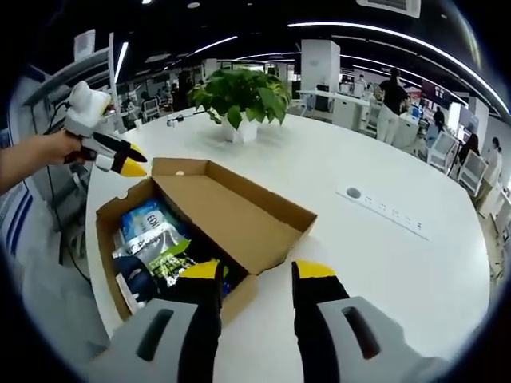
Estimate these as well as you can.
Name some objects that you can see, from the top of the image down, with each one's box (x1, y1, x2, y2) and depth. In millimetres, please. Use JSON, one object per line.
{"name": "green potted plant", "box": [188, 69, 291, 142], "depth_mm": 490}
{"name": "white office chair", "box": [142, 98, 160, 122], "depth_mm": 3725}
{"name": "white office chair", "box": [360, 98, 382, 138], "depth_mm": 2214}
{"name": "brown cardboard box", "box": [97, 158, 316, 324], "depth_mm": 254}
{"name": "blue packet", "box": [121, 198, 188, 242], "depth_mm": 285}
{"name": "silver snack bag", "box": [113, 222, 196, 286], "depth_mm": 206}

